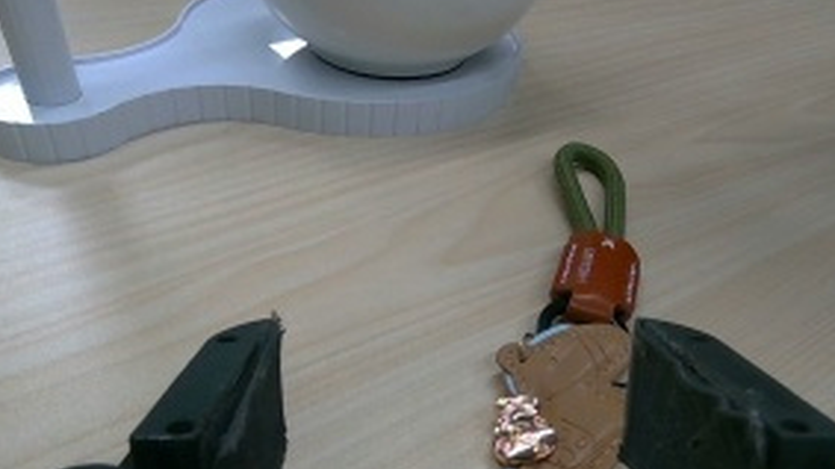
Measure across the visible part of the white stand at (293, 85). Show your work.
Actual span ~ 19.2 cm
Edge pixels: (16, 62), (501, 103)
Apparent span = sqrt((501 - 16)**2 + (103 - 62)**2) = 487 px
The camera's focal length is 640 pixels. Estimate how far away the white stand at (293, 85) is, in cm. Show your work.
Depth = focal length * actual span / apparent span = 640 * 19.2 / 487 = 25.2 cm
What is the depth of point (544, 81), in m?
0.32
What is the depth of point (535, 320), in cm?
19.4
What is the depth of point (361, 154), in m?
0.26
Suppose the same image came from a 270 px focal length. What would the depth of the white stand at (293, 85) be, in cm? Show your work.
Depth = focal length * actual span / apparent span = 270 * 19.2 / 487 = 10.6 cm
